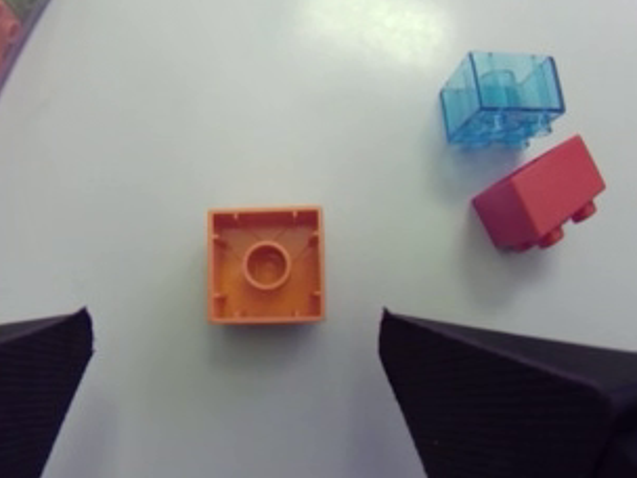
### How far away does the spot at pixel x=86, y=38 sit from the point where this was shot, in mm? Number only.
154

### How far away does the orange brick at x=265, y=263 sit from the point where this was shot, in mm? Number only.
134

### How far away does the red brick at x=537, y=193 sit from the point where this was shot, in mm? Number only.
127

